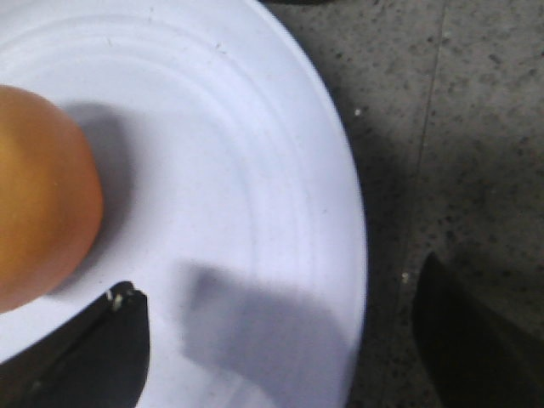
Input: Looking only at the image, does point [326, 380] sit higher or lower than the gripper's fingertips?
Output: lower
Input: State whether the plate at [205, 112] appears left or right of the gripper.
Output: left
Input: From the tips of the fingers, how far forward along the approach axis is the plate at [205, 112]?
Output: 2.3 inches
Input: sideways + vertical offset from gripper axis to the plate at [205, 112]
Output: left by 1.1 inches, up by 1.7 inches
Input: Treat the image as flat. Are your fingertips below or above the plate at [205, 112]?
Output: below
